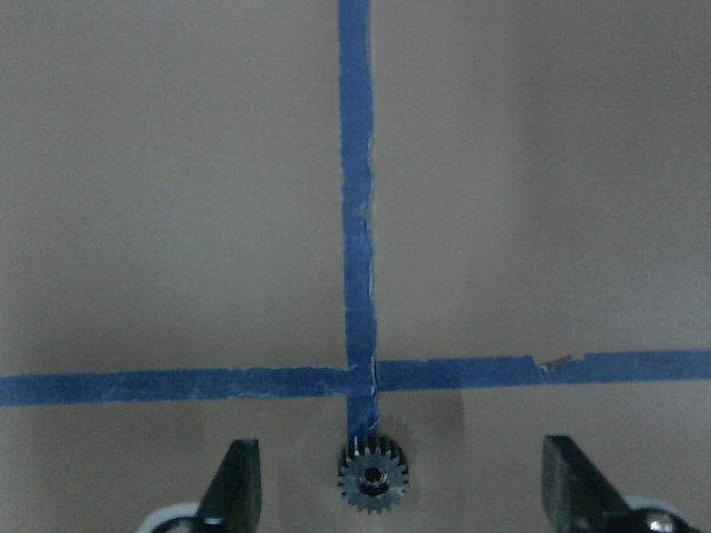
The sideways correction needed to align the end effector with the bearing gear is eight millimetres to the left.
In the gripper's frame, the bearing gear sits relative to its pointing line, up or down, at eight millimetres down.
